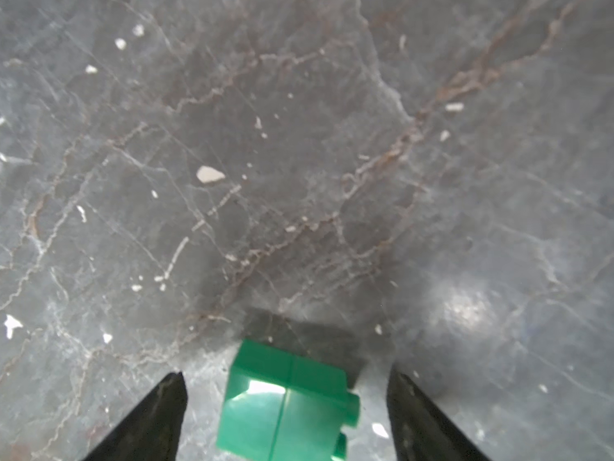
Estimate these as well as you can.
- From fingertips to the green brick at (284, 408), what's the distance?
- Roughly 0.8 cm.
